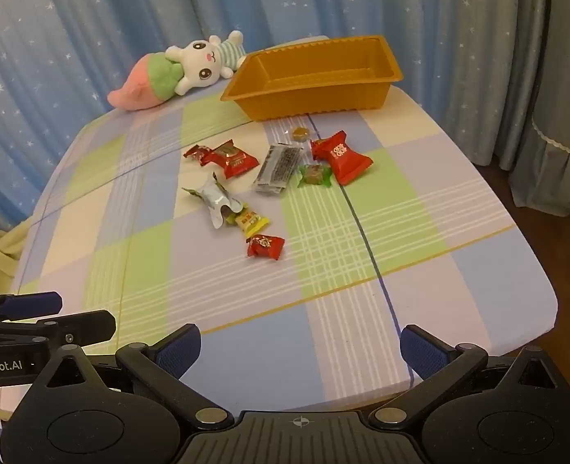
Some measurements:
> depth from camera for the small red candy at pixel (265,246)
I need it in cm. Return JSON.
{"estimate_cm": 31.2}
> depth from camera for the checked tablecloth at pixel (404,224)
I need it in cm. Return JSON.
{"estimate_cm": 30.6}
> depth from camera for the empty orange tray at pixel (313,101)
I need it in cm. Return JSON.
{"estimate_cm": 44.3}
> depth from camera for the spot at (310,39)
I need it in cm. Return JSON.
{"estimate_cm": 75.0}
> depth from camera for the larger red packet at pixel (344,158)
I need it in cm. Return JSON.
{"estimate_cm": 35.7}
